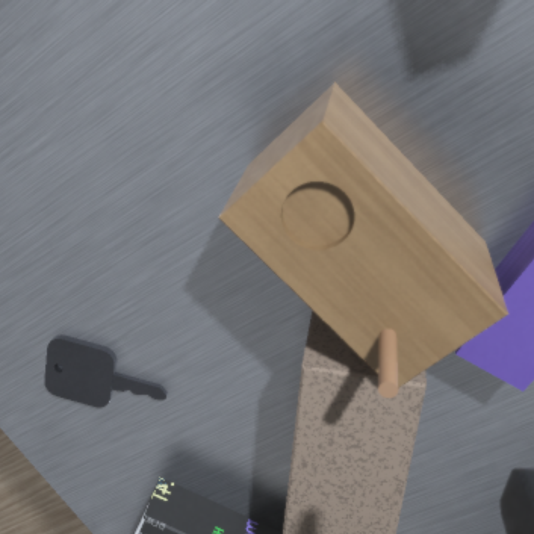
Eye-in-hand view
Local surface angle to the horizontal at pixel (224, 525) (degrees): 90
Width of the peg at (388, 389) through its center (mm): 5
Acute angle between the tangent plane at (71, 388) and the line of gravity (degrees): 90
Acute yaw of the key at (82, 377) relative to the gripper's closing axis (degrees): 9
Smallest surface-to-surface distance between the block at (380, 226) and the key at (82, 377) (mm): 85
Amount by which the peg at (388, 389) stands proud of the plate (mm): 25
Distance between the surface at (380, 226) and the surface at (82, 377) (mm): 142
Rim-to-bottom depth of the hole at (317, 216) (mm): 3
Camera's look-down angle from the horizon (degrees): 64
